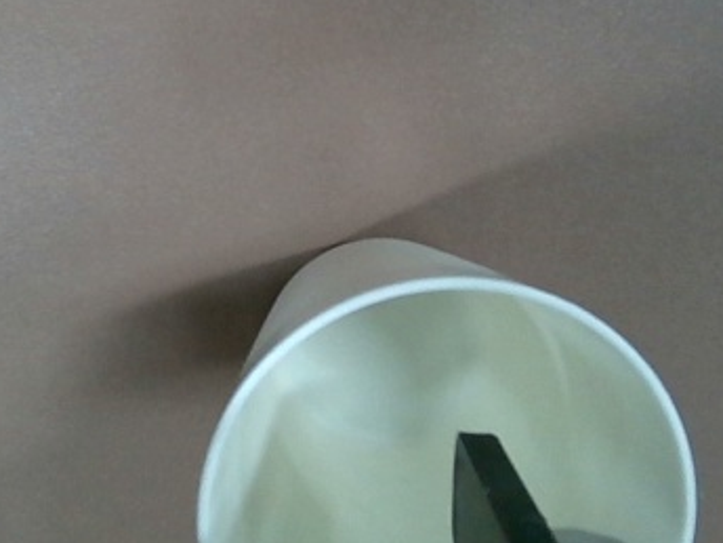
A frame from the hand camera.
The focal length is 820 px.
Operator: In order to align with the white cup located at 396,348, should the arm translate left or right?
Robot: Right
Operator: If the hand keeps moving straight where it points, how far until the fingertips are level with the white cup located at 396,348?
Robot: 44 millimeters
